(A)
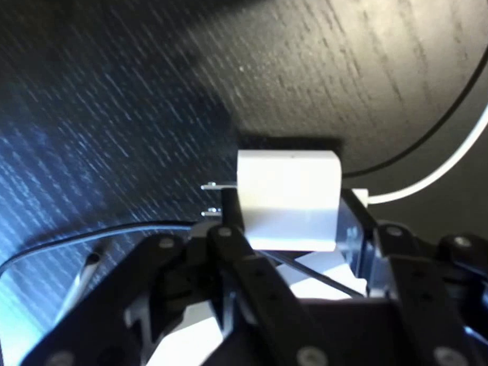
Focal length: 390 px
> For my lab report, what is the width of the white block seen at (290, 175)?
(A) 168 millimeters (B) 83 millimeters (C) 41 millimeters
C
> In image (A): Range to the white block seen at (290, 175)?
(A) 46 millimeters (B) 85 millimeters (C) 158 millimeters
C
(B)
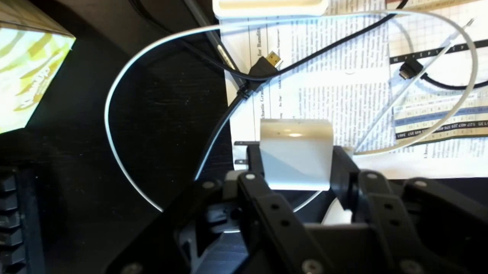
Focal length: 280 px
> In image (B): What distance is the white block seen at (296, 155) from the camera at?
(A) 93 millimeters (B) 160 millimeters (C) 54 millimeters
B
